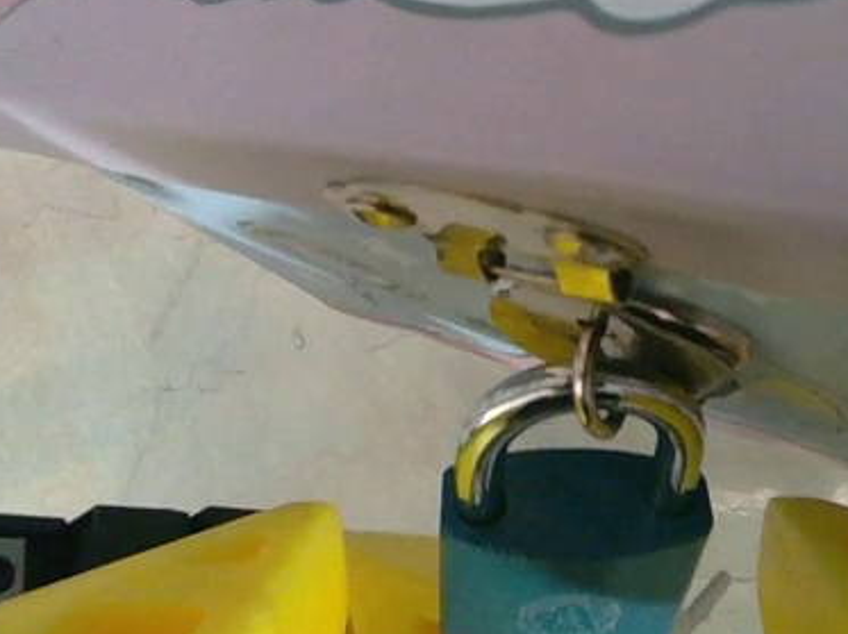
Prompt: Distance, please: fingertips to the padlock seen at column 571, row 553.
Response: 13 millimetres

